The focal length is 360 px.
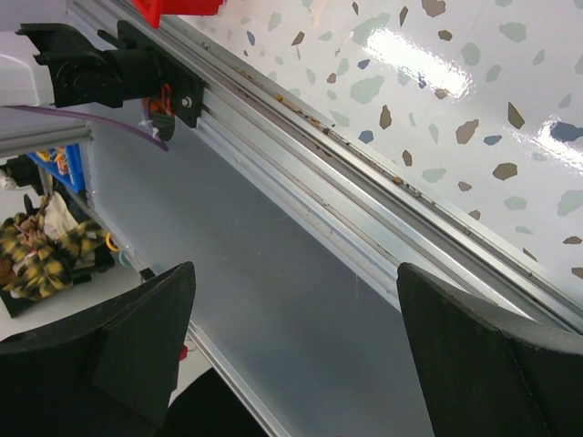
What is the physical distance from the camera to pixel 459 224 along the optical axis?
29.2cm

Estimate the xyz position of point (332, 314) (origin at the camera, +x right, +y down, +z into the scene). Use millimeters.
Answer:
(41, 111, 439)

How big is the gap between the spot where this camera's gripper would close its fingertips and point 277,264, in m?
0.331

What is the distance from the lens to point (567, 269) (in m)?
0.249

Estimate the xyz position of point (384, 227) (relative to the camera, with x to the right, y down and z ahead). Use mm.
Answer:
(82, 3, 341)

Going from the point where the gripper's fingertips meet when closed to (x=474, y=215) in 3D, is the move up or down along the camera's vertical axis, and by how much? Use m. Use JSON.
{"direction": "up", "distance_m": 0.025}

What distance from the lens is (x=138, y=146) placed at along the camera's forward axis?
0.636 meters

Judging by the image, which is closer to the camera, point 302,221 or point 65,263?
point 302,221

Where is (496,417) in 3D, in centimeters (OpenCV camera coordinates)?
(4.1, 4.1, 7.4)

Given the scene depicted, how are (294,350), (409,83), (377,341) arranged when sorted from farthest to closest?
(294,350) → (377,341) → (409,83)

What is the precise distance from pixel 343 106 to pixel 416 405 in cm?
33.0

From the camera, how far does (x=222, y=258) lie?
57.3cm

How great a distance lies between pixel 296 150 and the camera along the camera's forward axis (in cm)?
38.7

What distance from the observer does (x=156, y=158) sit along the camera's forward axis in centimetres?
60.7

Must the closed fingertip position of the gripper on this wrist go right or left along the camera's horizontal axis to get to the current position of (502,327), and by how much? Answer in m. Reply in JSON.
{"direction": "right", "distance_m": 0.046}

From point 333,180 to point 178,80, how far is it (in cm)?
26.1

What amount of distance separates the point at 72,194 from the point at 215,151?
0.770 m

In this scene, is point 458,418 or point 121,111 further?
point 121,111

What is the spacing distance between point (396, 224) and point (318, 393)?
322 mm

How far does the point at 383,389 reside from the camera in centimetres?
42.5

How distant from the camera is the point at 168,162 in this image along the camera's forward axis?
1.904ft

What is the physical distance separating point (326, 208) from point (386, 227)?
0.234 feet

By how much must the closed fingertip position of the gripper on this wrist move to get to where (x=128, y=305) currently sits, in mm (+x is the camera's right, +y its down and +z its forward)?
(-43, 4, -55)

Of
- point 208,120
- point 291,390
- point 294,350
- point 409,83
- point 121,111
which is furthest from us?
point 121,111

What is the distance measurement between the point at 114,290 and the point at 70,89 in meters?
2.273

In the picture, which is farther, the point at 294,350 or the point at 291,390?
the point at 291,390

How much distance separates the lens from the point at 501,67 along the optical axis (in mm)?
232
